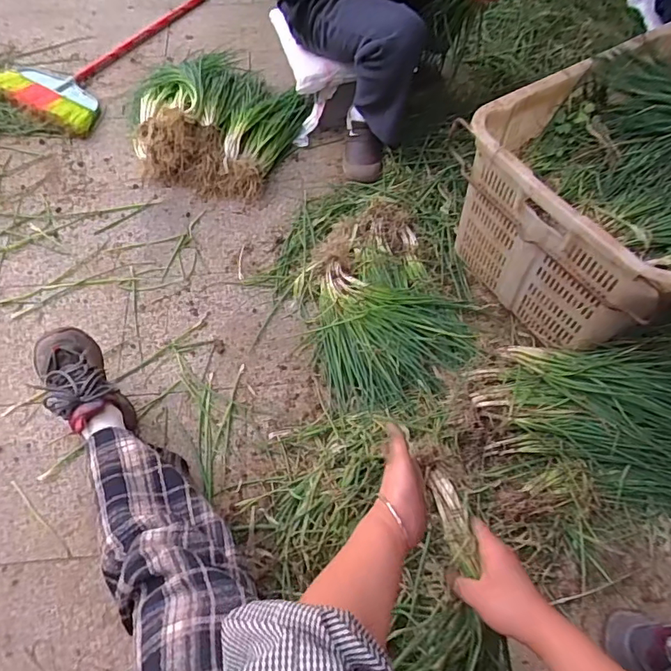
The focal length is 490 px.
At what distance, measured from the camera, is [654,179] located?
82.6 centimetres

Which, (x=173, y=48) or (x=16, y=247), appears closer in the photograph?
(x=16, y=247)

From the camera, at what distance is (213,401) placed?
1.017 meters

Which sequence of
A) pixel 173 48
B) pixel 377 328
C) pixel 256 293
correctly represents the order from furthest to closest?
pixel 173 48 → pixel 256 293 → pixel 377 328

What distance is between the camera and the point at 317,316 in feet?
3.571

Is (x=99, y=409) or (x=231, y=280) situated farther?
(x=231, y=280)

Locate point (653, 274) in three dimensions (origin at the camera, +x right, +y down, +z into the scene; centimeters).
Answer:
(43.9, -8.4, 67.4)

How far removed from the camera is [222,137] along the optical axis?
122.4 centimetres

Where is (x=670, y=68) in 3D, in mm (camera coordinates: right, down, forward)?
(603, -481, 881)

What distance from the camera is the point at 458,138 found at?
1219 mm

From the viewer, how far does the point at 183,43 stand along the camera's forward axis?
1563 mm

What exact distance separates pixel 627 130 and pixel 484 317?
0.437 metres

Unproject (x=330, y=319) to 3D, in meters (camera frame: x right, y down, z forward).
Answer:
(-0.010, -0.035, 1.063)

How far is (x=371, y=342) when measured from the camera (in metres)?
1.018

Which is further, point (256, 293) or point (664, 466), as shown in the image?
point (256, 293)

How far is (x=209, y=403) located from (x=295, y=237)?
0.457 meters

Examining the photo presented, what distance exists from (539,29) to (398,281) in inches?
34.58

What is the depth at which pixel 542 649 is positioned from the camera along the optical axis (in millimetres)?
433

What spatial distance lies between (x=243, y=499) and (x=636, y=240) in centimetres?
81.5

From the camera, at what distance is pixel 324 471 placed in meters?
0.917

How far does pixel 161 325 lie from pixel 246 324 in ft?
0.635

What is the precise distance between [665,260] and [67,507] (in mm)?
1116

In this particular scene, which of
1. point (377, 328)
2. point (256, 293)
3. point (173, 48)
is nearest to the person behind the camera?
point (377, 328)
